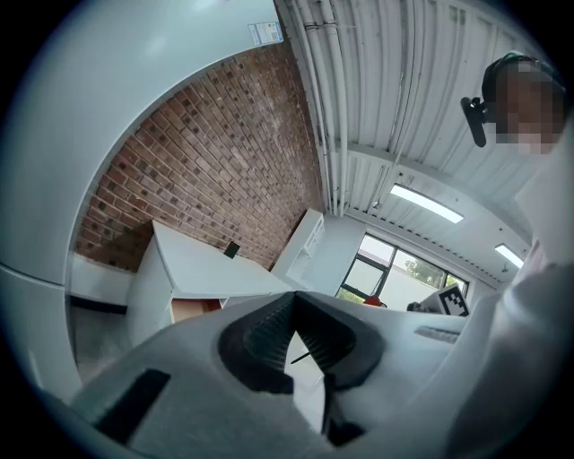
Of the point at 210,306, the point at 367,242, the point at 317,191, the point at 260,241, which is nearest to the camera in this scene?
the point at 210,306

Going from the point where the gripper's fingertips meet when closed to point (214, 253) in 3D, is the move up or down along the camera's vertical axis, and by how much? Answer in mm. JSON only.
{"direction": "down", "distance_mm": 139}

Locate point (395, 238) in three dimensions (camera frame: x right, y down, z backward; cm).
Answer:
(259.8, 23.7, -293.6)

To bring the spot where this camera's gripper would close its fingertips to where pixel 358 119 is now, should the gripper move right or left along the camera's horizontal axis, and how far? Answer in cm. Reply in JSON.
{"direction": "right", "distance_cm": 87.1}

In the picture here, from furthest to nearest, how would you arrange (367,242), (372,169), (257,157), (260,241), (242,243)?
(367,242), (372,169), (260,241), (242,243), (257,157)

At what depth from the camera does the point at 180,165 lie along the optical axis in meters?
0.640

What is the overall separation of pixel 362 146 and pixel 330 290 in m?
2.950

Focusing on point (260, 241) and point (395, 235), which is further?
point (395, 235)

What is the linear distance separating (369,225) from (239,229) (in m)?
3.171

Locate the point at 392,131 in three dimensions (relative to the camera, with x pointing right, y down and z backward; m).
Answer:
(1.283, -1.259, -1.285)

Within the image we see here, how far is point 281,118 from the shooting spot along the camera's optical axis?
3.586 feet

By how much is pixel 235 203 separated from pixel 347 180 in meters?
2.398

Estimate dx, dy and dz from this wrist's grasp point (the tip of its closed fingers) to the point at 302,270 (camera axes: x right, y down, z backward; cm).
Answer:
(20.0, 82.4, -265.9)

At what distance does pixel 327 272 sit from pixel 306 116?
304.1cm

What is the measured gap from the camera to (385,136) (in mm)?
1419

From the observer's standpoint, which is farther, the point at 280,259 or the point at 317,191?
the point at 317,191

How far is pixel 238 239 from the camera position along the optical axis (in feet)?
4.394

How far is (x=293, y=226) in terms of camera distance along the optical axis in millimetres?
2325

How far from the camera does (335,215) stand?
3470 mm

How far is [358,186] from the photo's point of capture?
8.593 ft

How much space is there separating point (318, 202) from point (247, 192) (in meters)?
1.976

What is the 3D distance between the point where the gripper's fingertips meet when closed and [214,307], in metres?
0.775

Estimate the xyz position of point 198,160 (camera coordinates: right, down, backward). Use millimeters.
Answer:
(-611, -441, -722)

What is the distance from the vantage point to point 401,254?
3.003 meters

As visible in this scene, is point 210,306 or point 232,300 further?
point 232,300

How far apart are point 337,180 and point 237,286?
7.874 feet

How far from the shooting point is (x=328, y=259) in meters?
3.192
